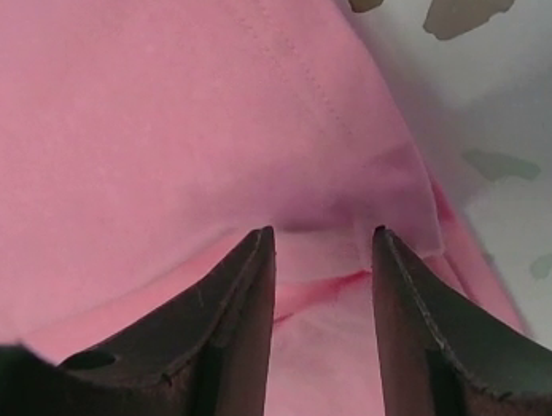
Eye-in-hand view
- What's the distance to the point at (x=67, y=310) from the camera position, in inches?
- It's 8.8 in away.
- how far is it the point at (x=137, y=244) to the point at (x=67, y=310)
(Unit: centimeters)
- They're about 4.5 cm apart.
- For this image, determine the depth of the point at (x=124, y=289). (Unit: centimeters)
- Its depth is about 21.0 cm.
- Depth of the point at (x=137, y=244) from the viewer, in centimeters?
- It's 19.9 cm away.
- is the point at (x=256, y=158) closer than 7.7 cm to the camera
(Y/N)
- N
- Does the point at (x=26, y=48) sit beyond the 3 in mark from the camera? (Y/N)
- Y
